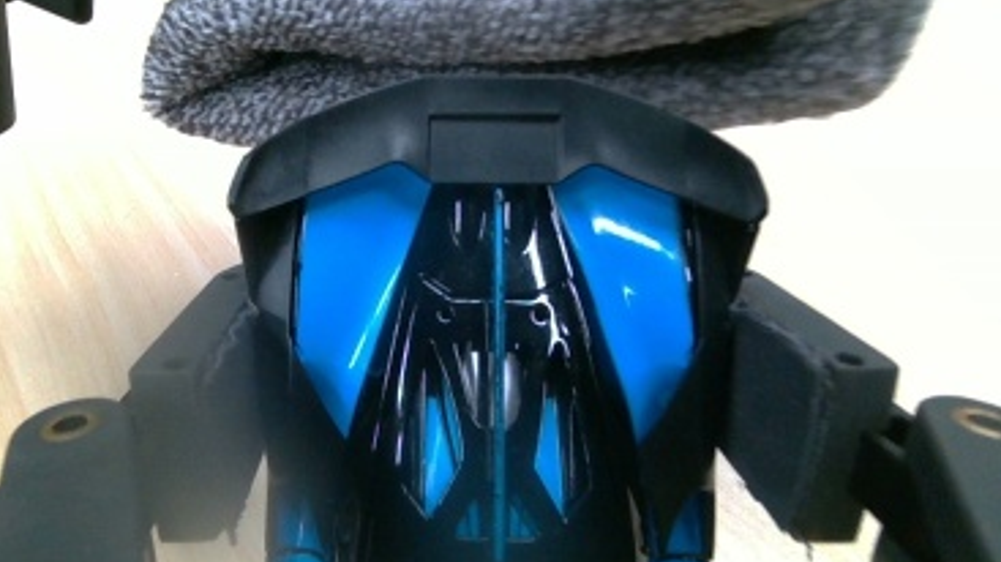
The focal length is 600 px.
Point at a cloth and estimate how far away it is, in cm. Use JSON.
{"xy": [557, 25], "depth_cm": 10.1}
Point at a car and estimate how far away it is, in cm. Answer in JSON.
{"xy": [497, 342], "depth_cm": 7.9}
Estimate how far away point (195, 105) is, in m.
0.124
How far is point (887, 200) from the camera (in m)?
0.236
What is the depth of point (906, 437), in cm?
6.2
